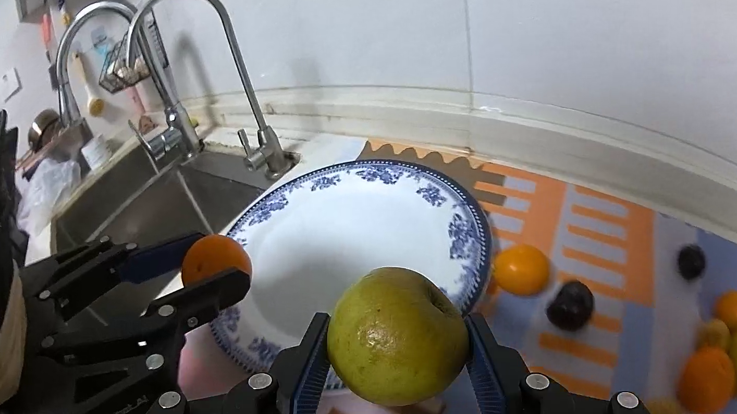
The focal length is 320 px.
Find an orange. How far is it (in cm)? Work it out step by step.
Location: (518, 268)
Endpoints: (521, 244), (521, 295)
Size in pixels = 295 - 244 = 51 px
Real size ≈ 3.1 cm
Distance = focal length × real size / size in pixels = 320 × 3.1 / 51 = 19.5 cm
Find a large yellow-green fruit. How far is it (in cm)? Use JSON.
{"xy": [397, 341], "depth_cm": 9.1}
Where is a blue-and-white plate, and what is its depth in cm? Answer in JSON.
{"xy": [336, 224], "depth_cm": 26.0}
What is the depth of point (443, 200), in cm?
25.3
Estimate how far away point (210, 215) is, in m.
0.345
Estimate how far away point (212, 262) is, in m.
0.146
